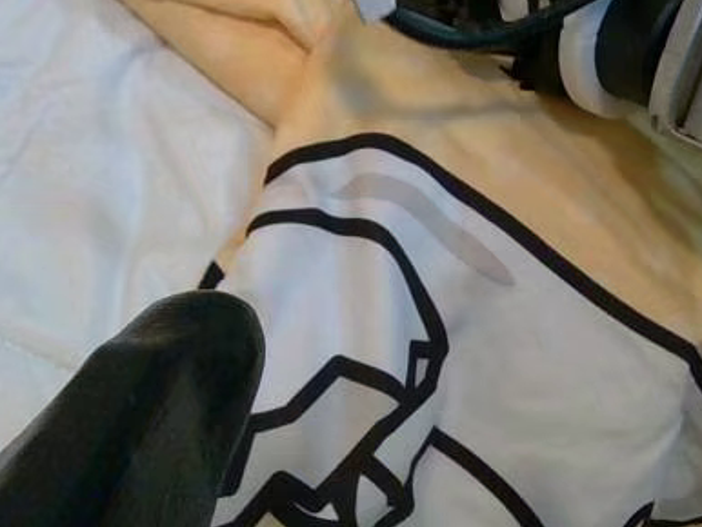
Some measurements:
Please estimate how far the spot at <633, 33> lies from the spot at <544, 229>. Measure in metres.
Looks like 0.071 m.
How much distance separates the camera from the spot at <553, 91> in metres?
It's roughly 0.276 m from the lens.
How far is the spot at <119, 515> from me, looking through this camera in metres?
Around 0.065 m.
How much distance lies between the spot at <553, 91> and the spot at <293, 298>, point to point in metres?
They're about 0.129 m apart.
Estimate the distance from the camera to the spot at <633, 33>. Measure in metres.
Somewhere near 0.233 m.
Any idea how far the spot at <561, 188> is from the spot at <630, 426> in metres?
Somewhere around 0.087 m.
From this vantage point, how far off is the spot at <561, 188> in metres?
That's 0.262 m.
